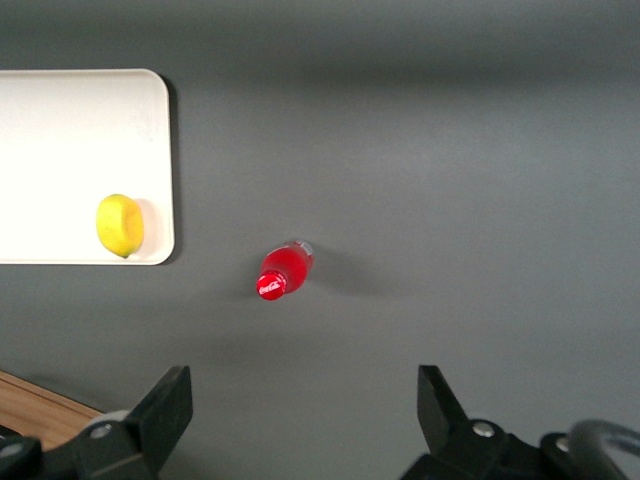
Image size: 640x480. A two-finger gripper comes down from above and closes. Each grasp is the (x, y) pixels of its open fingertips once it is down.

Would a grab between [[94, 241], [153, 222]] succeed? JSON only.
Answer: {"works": true}

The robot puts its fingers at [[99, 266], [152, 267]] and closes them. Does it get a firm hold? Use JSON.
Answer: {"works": false, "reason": "misses"}

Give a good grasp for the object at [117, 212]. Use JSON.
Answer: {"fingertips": [[94, 227], [149, 224]]}

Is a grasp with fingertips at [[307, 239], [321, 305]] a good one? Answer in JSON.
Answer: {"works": false, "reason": "misses"}

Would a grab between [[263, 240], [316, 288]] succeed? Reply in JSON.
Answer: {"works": false, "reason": "slips"}

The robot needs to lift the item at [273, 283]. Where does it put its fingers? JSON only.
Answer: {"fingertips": [[243, 288], [307, 264]]}

